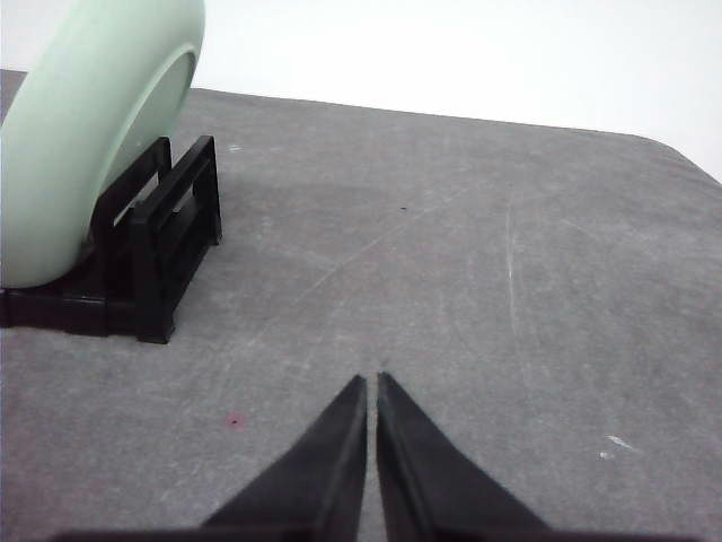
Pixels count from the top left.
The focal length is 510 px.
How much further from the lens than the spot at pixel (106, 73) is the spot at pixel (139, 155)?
Looks like 9.5 cm.
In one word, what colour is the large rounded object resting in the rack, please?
Green
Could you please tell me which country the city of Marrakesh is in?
Marrakesh is in Morocco.
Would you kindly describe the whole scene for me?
A mostly empty grey surface with faint scratches and marks stretches across the view, with a plain white background behind it. On the left, a pale green, rounded dish-like object rests in a black rack. Two dark gripper fingers reach in from the bottom edge.
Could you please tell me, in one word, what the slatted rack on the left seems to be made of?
Wood
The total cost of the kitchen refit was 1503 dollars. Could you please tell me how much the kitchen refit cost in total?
The kitchen refit cost 1503 dollars in total.
